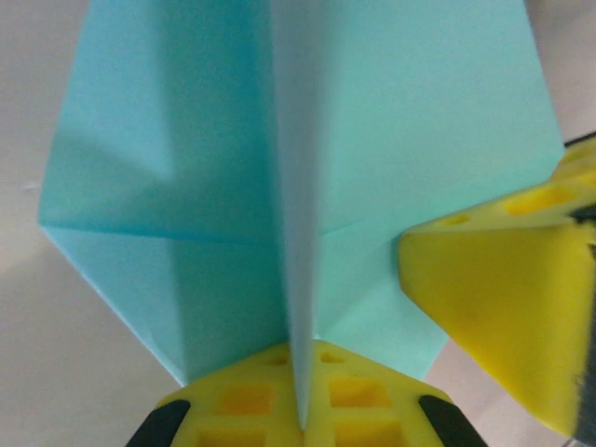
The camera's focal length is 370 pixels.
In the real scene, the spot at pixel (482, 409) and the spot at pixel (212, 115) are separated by 155 mm, point to point.
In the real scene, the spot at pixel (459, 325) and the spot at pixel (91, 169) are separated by 73 mm, point to point.
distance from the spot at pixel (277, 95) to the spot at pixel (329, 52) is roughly 13 mm
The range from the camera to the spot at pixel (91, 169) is 64 mm.
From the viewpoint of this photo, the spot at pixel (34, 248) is 63 mm away.
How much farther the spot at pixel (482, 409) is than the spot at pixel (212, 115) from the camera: 77 mm.
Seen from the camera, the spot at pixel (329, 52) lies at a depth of 73 mm.
